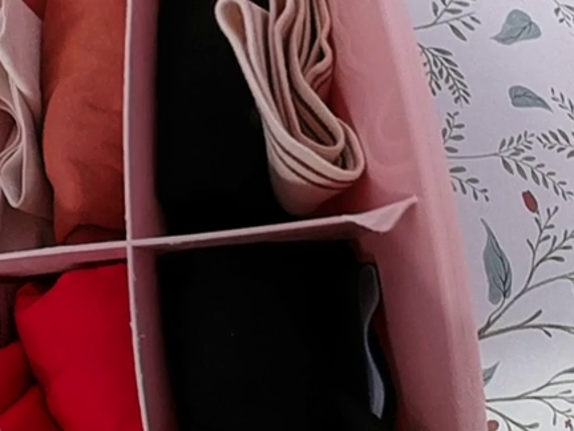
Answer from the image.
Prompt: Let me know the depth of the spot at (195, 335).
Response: Approximately 97 mm.

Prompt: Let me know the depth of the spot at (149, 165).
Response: Approximately 110 mm.

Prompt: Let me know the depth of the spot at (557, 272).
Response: Approximately 164 mm.

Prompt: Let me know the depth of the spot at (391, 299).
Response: Approximately 101 mm.

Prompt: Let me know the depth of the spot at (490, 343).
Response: Approximately 157 mm.

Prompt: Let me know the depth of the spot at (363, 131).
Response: Approximately 108 mm.

